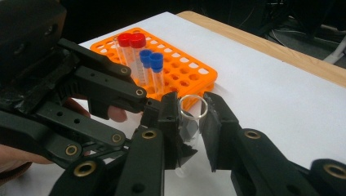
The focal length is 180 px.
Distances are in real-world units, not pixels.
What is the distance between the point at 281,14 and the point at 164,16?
1.615 metres

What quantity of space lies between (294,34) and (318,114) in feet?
5.755

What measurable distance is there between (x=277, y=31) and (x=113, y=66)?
199.1 centimetres

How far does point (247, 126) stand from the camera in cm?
26.7

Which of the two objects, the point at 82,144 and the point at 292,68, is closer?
the point at 82,144

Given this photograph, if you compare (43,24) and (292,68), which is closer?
(43,24)

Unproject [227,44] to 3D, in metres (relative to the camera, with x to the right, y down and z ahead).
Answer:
(0.133, -0.130, 0.431)

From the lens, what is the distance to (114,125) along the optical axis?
282 millimetres

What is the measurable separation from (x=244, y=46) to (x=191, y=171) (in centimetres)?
32.8

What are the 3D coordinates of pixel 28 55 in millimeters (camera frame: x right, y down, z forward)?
(-81, -24, 100)

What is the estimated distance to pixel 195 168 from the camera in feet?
0.751

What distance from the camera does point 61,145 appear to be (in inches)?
3.41

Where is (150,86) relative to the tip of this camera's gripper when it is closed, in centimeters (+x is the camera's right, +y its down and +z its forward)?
(-4.2, -2.4, 15.2)

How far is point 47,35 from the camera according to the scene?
4.13 inches

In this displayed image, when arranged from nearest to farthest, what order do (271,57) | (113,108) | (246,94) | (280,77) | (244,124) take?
(113,108) → (244,124) → (246,94) → (280,77) → (271,57)

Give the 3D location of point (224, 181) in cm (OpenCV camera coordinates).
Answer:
(6.4, 10.3, 21.6)

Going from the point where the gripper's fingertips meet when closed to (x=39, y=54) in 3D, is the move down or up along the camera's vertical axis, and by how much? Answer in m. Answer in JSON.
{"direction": "up", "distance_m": 0.033}

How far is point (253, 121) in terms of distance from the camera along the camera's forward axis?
27.4 centimetres

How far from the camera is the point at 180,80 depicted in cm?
27.7

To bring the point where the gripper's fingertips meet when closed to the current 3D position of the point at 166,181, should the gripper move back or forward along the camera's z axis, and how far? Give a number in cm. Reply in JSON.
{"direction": "forward", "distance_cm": 10.8}

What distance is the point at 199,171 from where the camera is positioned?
226 mm

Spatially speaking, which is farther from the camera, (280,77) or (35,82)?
(280,77)

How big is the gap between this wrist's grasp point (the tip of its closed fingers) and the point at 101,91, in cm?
6.1

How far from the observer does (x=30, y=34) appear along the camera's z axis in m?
0.092

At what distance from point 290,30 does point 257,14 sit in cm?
54.6

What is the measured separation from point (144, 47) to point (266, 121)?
0.212 m

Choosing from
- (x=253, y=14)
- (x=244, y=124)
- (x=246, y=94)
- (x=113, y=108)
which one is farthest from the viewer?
(x=253, y=14)
